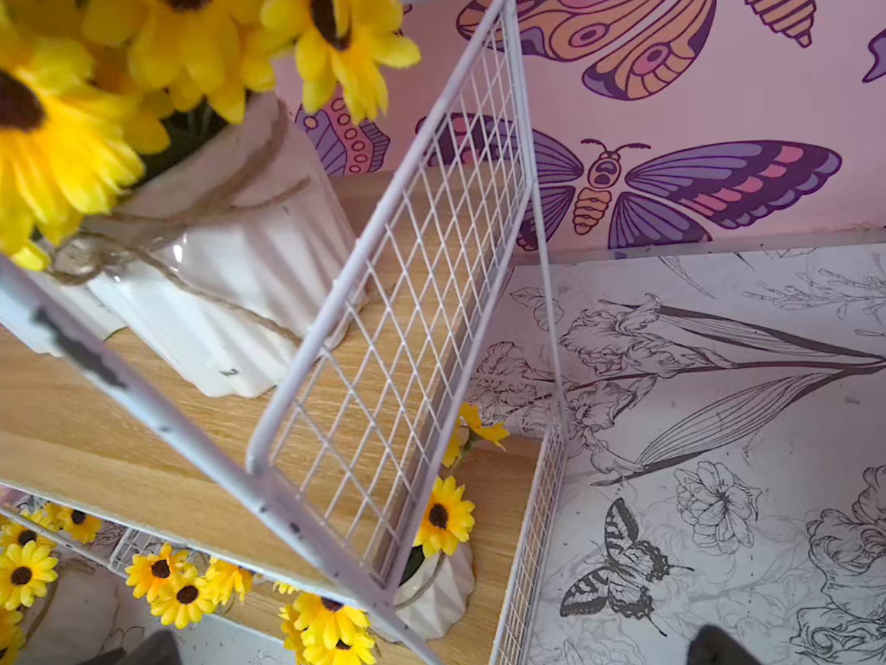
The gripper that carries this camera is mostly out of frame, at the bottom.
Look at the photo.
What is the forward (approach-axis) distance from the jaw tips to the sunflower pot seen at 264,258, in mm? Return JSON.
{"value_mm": 102}
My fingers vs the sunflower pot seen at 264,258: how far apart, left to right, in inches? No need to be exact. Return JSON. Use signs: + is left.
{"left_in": 2}
